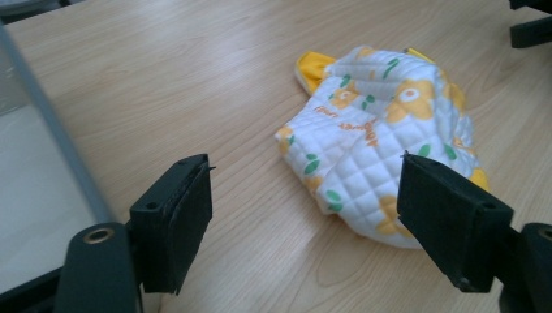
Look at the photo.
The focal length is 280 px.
The camera's distance to the spot at pixel (318,176) comes out to 18.8cm.
From the camera's viewpoint, the closer of the spot at pixel (59,217) and the garment @ (384,142) is the garment @ (384,142).
The spot at pixel (17,244) lies at roughly 19.1cm from the camera.
The camera sees the spot at pixel (311,17) at a depth of 37.0cm.
